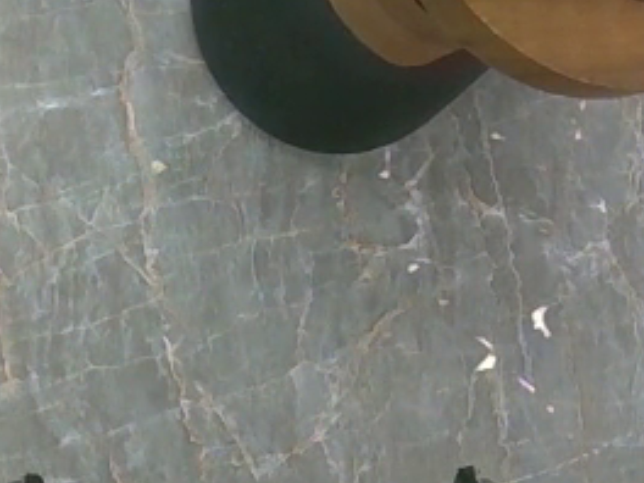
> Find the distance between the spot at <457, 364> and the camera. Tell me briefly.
Roughly 35.3 centimetres.
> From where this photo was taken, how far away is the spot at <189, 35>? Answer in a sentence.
The camera is 32.3 centimetres from the spot at <189, 35>.
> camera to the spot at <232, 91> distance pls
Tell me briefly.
Roughly 32.2 centimetres.
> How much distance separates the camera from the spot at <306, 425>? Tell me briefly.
About 33.1 centimetres from the camera.
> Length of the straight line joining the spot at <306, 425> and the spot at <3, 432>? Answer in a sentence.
I get 9.4 centimetres.
